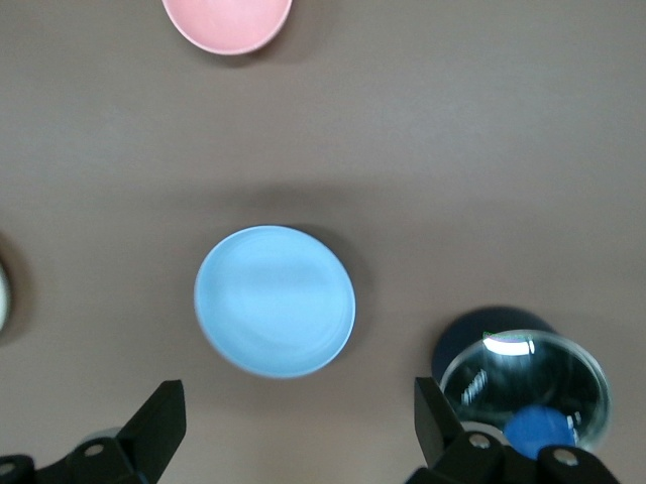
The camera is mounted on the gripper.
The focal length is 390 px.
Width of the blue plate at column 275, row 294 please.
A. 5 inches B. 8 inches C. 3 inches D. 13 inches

B.

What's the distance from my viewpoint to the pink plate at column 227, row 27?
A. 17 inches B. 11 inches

A.

